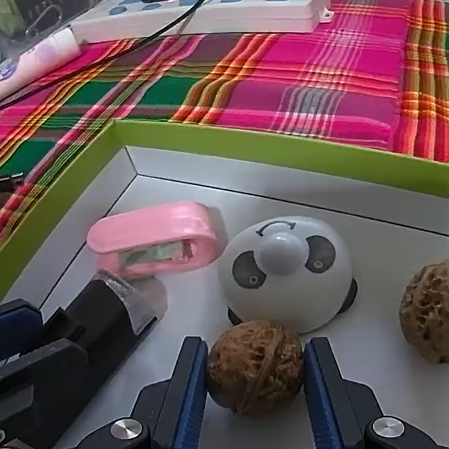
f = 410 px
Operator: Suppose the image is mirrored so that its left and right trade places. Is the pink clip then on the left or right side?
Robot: right
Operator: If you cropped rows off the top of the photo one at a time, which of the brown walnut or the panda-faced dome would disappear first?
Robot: the panda-faced dome
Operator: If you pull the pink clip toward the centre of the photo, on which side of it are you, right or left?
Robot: right
